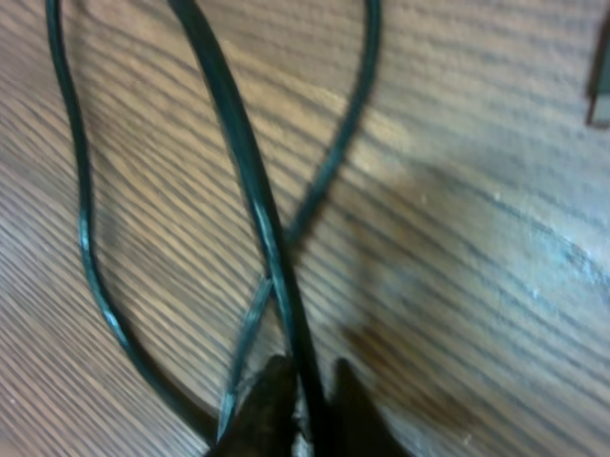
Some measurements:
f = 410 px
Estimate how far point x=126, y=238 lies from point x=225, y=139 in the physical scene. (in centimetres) Approximately 4.9 centimetres.
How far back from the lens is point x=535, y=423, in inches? Approximately 4.1 inches.
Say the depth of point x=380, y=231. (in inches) Approximately 4.7 inches.
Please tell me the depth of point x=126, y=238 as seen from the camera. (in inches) Approximately 5.7 inches.
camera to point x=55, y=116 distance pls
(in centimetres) Approximately 15.9 centimetres.
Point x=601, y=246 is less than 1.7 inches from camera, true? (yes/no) No.
